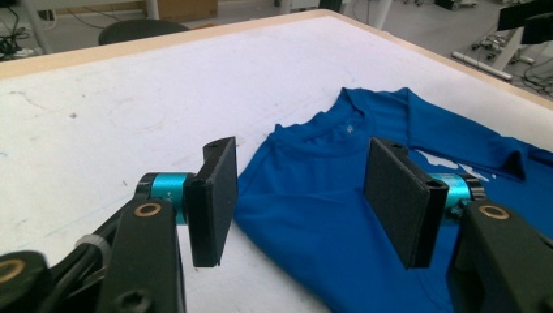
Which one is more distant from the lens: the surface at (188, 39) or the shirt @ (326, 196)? The surface at (188, 39) is more distant.
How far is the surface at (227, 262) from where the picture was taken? Roughly 17.8 cm.
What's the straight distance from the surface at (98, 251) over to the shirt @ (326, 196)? They're about 17.7 cm apart.
